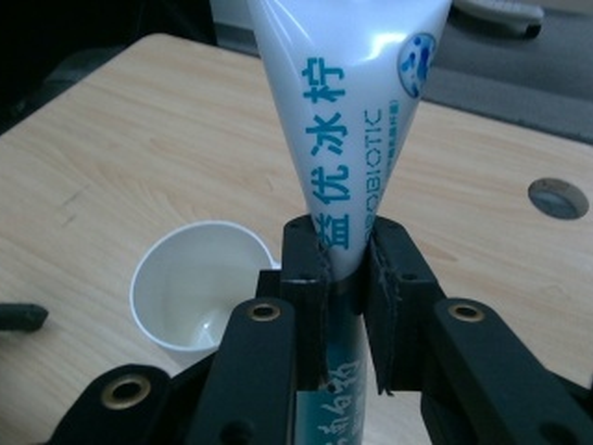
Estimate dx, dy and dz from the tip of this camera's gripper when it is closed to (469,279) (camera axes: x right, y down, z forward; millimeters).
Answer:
(122, 35, 193)

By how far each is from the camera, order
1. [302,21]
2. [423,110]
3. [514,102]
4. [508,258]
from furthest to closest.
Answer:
[514,102] → [423,110] → [508,258] → [302,21]

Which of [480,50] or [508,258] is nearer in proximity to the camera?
[508,258]

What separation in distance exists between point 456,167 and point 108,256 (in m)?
0.322

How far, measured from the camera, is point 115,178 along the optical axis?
0.395m

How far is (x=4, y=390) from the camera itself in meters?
0.275

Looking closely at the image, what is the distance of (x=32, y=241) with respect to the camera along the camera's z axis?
1.158 ft

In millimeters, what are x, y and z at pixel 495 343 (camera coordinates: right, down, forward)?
(31, 19, 62)

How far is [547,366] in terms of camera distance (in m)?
0.262

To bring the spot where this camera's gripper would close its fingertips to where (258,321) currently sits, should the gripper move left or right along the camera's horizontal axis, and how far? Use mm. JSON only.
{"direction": "left", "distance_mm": 18}

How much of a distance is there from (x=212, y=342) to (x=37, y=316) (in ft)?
0.418

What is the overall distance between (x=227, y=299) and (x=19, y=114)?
5.001 ft

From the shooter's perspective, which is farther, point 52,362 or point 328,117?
point 52,362

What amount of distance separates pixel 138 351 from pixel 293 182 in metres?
0.193

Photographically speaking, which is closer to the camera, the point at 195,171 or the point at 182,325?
the point at 182,325

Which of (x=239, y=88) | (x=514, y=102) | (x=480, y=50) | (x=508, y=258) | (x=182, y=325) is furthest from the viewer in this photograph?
(x=480, y=50)

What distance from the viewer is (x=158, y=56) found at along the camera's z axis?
534 mm

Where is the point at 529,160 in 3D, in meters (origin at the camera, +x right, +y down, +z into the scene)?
(0.222, -0.059, 0.377)

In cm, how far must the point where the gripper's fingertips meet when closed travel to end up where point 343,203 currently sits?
3.1

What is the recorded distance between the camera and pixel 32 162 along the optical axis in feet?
1.372

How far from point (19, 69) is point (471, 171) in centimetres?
148.9

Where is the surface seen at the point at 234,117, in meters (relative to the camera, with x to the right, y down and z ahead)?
(-0.068, -0.115, 0.444)

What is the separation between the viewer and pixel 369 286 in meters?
0.093

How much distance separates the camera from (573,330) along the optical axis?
27.5 centimetres

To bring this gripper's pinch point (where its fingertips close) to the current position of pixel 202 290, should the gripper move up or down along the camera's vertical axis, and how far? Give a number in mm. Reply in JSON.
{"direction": "down", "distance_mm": 37}

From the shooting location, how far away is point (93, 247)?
346 millimetres
